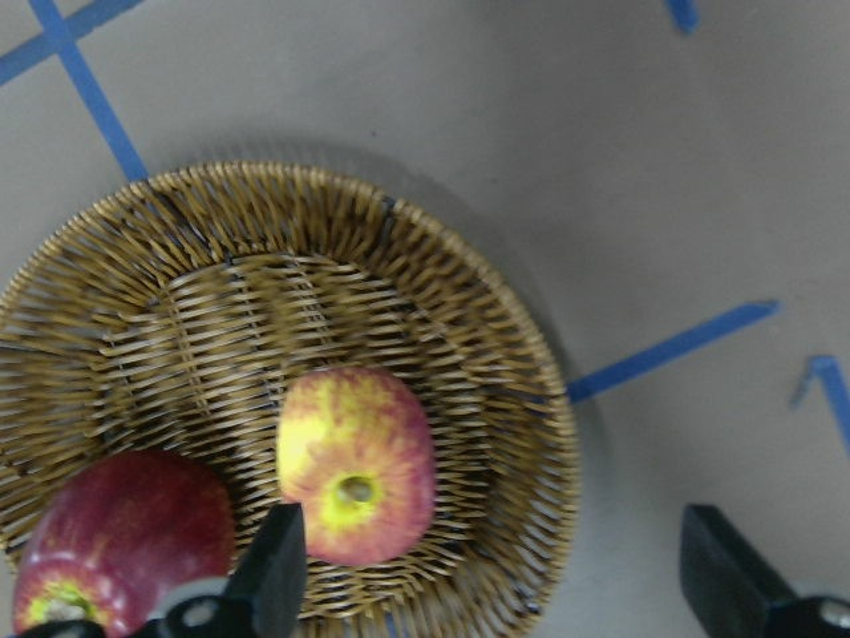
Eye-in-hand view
Query: Can you estimate how wide the apple near 355,445 actually is? Use a full sentence.
Result: The span of the apple near 355,445 from edge to edge is 61 mm.
Query: Give me the range from the camera to the apple near 355,445. Use a full sentence.
Result: The camera depth at the apple near 355,445 is 237 mm.
